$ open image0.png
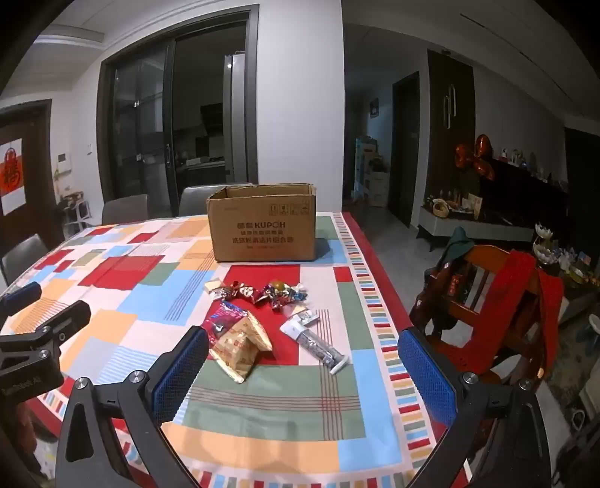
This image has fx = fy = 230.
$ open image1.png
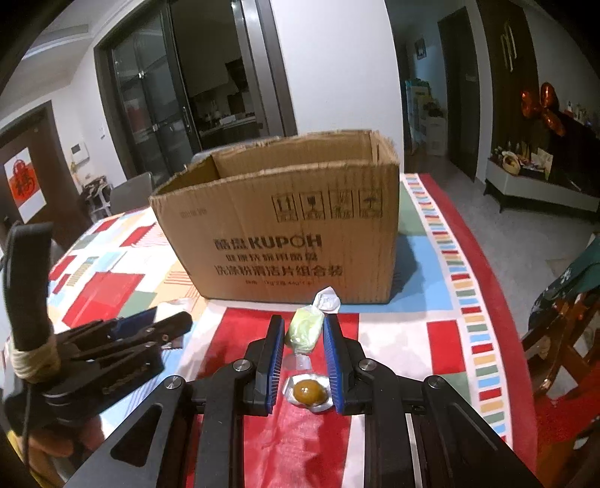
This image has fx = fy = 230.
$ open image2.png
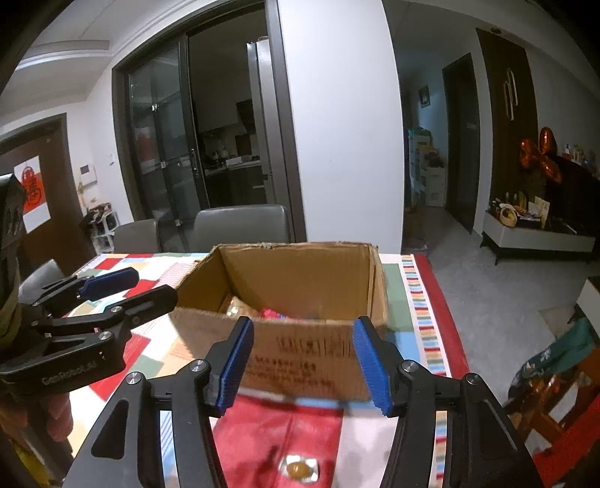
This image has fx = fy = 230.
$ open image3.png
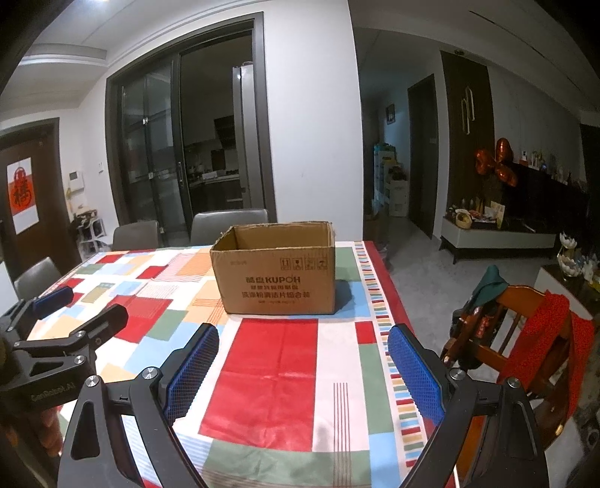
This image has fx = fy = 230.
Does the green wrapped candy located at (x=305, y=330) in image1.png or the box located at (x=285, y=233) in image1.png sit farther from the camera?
The box sits farther back.

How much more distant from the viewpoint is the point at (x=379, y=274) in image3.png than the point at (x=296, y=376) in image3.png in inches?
I'd say 10 inches.

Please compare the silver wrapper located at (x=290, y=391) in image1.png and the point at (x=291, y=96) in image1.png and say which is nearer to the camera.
It's the silver wrapper located at (x=290, y=391) in image1.png.

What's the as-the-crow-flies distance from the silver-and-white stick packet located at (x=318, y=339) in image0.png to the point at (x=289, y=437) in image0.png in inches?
Best guess: 5 inches.

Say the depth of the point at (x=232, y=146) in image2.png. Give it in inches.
I'd say 136 inches.

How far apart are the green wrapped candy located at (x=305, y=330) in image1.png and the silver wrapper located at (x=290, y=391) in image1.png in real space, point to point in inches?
Roughly 4 inches in a straight line.

